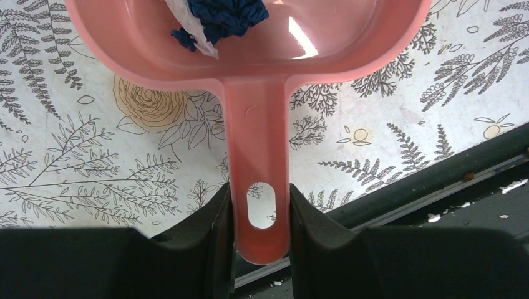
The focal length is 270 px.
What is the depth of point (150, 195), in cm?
16.6
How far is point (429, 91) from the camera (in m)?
0.140
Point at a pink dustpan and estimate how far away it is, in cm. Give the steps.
Pixel: (325, 40)
Endpoints: (248, 30), (248, 260)
Size in the image = 260 - 30 = 230 px
True size: about 11.1 cm
Depth = focal length * true size / size in the image = 270 * 11.1 / 230 = 13.0 cm
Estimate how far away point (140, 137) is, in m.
0.151
